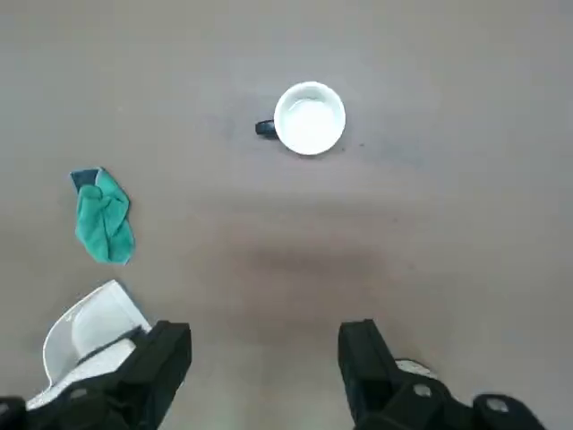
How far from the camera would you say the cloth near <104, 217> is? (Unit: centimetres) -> 56.2 centimetres.
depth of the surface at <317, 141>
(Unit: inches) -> About 21.0 inches.
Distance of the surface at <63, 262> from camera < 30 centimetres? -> No.
